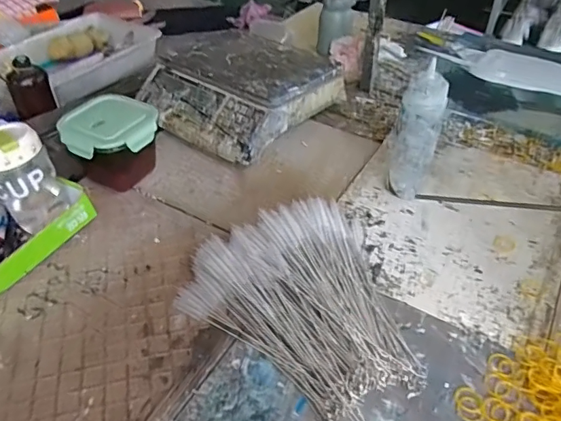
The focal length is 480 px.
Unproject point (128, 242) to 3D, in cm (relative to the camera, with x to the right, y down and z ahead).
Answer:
(-22.6, 4.7, 70.8)

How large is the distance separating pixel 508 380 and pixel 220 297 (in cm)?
35.6

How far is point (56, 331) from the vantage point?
1.949 feet

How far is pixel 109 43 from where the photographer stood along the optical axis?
4.037 feet

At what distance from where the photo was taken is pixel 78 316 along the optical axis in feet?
2.008

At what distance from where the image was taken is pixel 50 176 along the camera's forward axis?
66.1 centimetres

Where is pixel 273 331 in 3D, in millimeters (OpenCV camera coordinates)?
(-8, 141, 560)

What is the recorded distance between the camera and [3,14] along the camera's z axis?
4.187 feet

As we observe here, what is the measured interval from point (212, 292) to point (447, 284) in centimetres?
31.8

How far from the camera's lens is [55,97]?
3.075 ft

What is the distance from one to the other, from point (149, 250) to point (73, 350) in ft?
0.569

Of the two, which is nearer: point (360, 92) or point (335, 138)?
point (335, 138)

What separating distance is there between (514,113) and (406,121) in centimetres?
40.9

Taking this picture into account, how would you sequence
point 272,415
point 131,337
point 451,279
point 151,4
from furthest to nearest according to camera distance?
1. point 151,4
2. point 451,279
3. point 131,337
4. point 272,415

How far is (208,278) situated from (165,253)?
0.094m

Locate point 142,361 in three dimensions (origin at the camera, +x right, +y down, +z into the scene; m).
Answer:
(-0.163, 0.179, 0.565)

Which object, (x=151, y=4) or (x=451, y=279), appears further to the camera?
(x=151, y=4)

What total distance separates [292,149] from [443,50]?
1.804ft

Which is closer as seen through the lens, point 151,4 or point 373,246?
point 373,246

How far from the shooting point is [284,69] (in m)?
0.890

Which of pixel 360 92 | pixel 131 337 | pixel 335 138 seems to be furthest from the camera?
pixel 360 92

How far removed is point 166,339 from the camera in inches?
23.15

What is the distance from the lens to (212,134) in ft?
2.729
